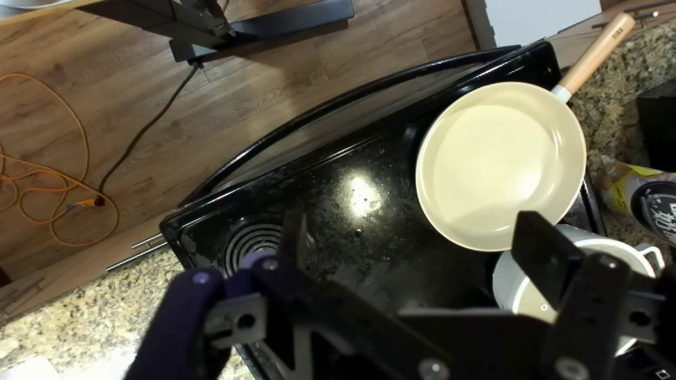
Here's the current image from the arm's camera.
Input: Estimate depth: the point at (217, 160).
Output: It's about 152 cm away.
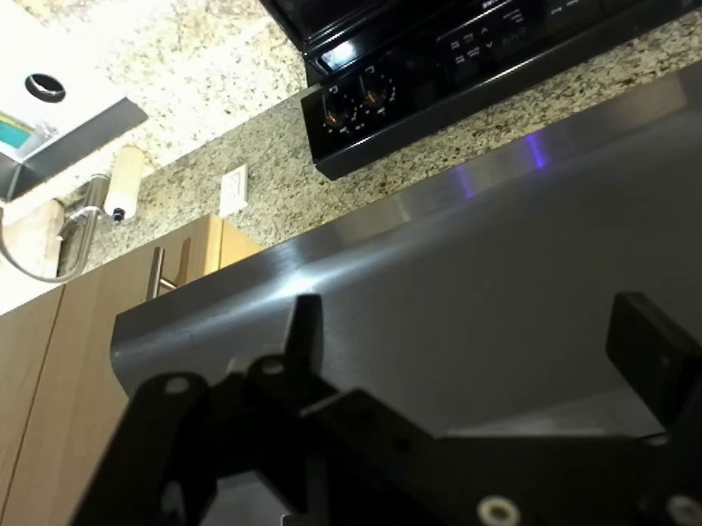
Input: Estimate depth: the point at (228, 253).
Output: It's about 62 cm away.
